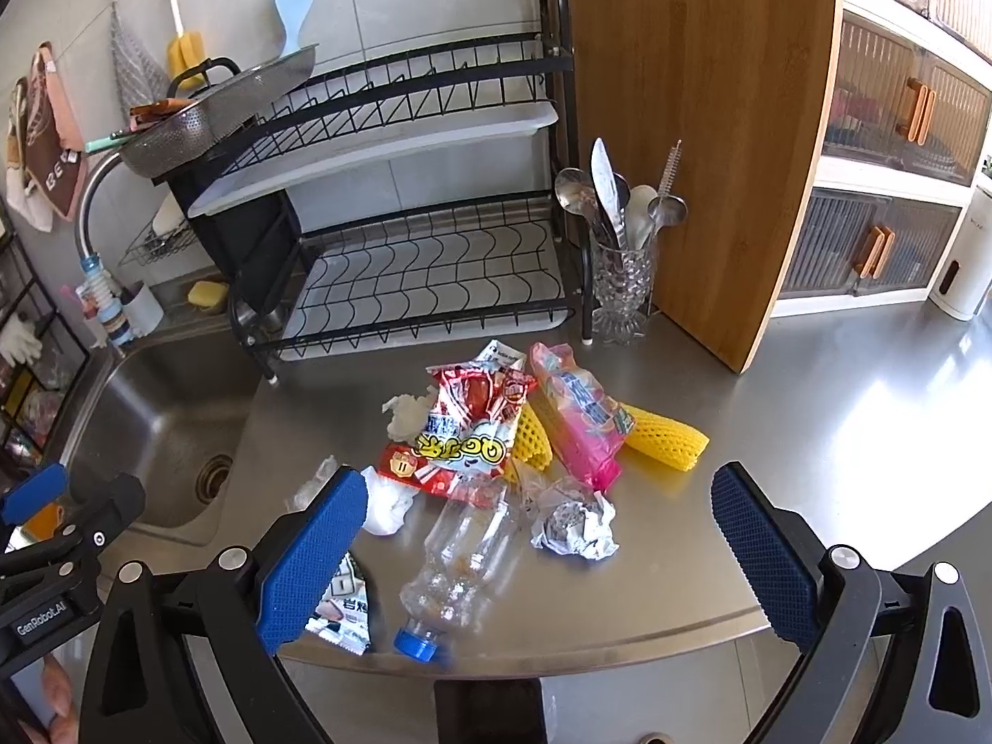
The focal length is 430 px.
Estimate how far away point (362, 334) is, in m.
0.454
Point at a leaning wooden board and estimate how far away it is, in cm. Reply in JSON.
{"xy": [703, 105], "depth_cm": 30.2}
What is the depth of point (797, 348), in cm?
44.8
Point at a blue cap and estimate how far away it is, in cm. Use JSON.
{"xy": [416, 646], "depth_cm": 24.0}
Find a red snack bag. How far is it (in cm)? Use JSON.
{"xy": [468, 430], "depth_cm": 35.7}
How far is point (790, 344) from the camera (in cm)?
45.4
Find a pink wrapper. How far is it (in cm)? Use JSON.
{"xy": [581, 422], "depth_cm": 36.4}
